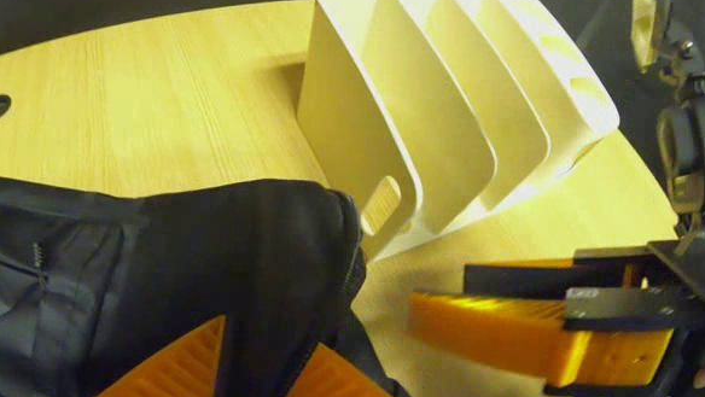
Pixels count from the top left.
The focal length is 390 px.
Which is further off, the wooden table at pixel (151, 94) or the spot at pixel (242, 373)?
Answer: wooden table at pixel (151, 94)
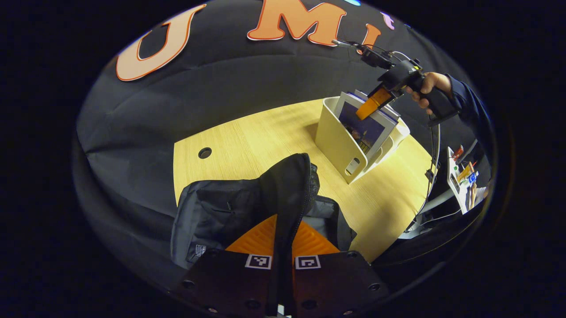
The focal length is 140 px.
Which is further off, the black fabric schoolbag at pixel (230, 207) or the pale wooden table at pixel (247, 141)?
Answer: pale wooden table
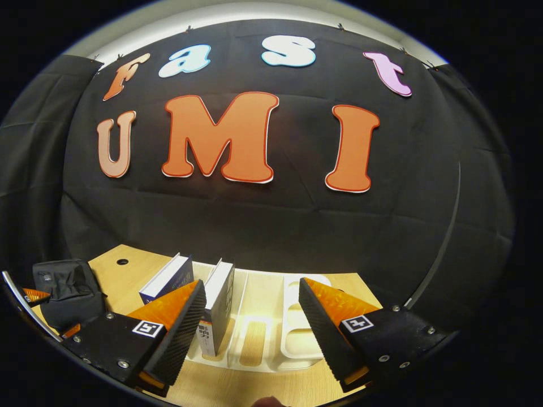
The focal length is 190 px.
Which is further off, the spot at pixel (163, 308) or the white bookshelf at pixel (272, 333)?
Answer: white bookshelf at pixel (272, 333)
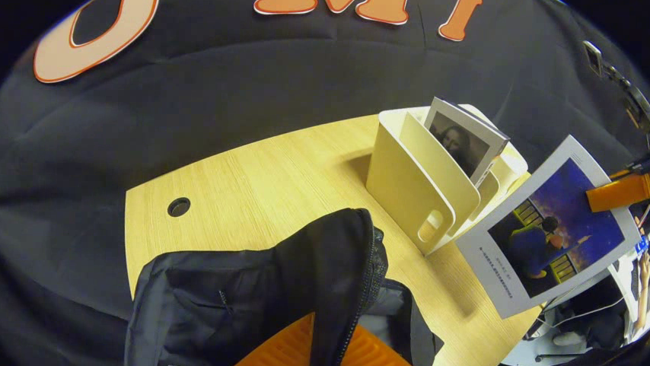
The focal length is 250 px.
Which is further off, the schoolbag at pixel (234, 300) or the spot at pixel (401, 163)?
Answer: spot at pixel (401, 163)
